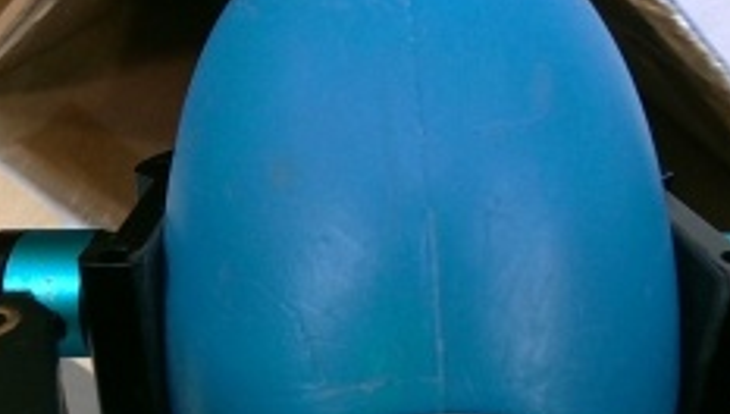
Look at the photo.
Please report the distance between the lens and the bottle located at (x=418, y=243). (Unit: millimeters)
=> 71
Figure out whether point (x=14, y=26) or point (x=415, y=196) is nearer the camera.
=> point (x=415, y=196)
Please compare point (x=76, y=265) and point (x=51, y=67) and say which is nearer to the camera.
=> point (x=76, y=265)
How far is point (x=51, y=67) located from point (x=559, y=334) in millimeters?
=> 125
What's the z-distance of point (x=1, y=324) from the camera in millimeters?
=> 74
